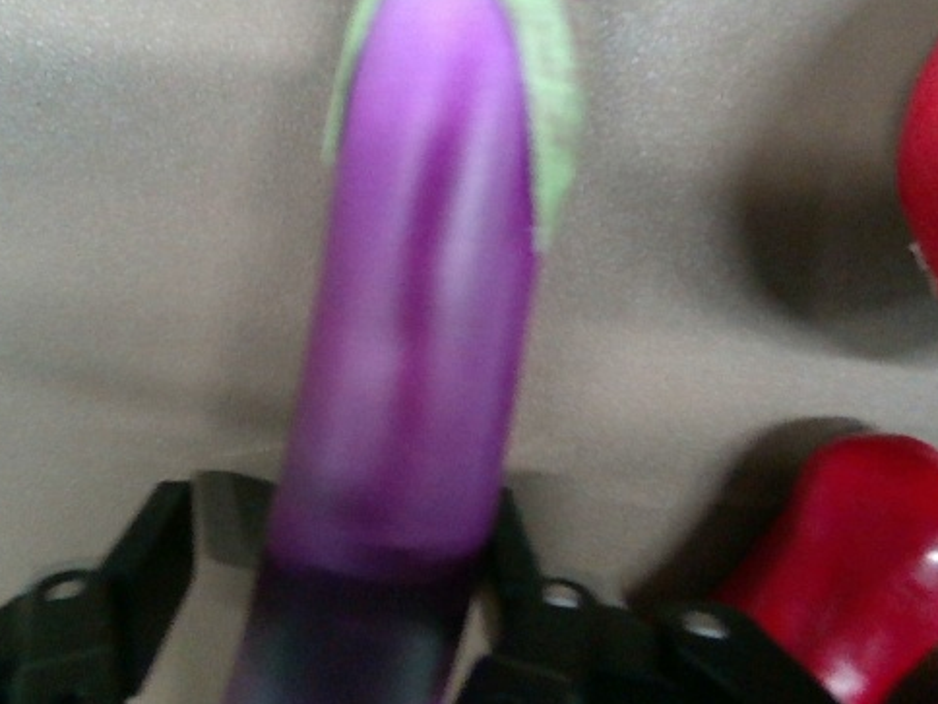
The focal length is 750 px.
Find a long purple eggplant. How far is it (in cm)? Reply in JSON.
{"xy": [458, 101], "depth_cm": 10.4}
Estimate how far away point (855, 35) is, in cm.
12.9
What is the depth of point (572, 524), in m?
0.153
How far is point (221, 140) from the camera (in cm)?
14.0
